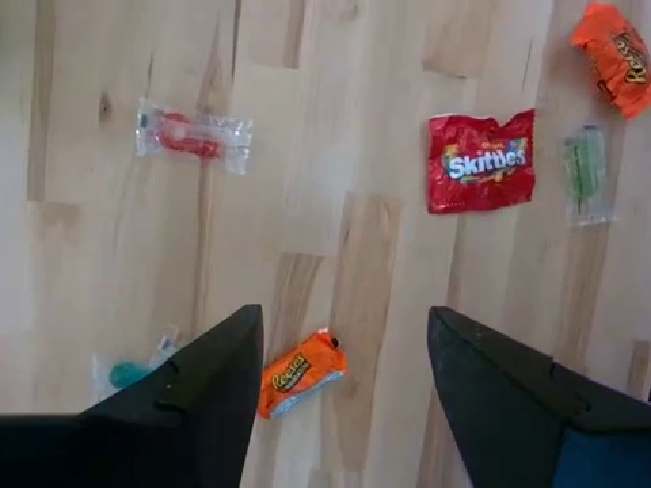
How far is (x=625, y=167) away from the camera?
0.344m

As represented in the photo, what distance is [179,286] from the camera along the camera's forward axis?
310mm

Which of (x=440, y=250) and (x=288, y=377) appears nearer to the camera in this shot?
(x=288, y=377)

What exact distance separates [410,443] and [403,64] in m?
0.288

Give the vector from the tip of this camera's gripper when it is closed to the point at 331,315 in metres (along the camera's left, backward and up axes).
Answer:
(0.001, -0.218, -0.033)

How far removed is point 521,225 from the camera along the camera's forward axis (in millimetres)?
339

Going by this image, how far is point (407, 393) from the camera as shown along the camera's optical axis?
342 millimetres

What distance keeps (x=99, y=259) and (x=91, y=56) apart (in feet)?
0.450

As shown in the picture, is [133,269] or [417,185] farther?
[417,185]

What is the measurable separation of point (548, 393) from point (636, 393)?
0.390 metres

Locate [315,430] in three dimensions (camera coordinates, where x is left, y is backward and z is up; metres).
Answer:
(0.008, -0.336, -0.143)

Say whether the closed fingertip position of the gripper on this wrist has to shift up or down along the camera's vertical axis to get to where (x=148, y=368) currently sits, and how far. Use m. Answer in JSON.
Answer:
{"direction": "down", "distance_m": 0.070}

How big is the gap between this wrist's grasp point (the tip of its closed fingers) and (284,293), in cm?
21.5

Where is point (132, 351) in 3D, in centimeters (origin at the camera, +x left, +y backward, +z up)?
(14.0, -31.1, -7.8)

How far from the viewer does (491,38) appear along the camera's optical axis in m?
0.320

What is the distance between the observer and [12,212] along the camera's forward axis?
0.290 meters

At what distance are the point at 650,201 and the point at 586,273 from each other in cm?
7.4

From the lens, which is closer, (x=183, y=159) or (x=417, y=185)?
(x=183, y=159)

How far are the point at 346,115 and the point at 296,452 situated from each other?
0.837 feet

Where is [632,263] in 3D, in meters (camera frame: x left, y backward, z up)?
(-0.242, -0.354, -0.016)

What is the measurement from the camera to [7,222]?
0.950 ft

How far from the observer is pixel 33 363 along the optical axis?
0.992ft

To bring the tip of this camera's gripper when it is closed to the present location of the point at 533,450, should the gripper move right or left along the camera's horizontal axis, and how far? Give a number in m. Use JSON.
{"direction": "right", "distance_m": 0.026}

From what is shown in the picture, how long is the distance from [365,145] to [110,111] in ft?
0.581

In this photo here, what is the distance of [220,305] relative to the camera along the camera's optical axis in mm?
316
